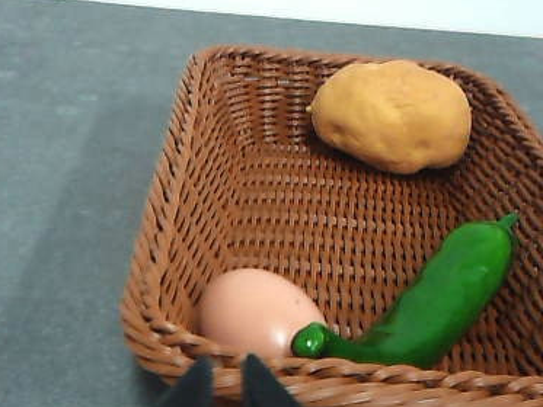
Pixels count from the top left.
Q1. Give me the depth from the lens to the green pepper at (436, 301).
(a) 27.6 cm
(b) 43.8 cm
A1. (a) 27.6 cm

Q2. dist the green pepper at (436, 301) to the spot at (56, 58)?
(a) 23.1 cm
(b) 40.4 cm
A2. (b) 40.4 cm

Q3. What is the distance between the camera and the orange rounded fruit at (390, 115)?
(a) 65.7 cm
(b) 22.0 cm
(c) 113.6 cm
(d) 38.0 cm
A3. (d) 38.0 cm

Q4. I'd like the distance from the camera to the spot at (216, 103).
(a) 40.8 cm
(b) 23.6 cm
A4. (a) 40.8 cm

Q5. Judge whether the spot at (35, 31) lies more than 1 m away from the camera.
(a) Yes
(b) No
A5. (b) No

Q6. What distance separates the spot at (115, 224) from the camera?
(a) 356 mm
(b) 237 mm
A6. (a) 356 mm

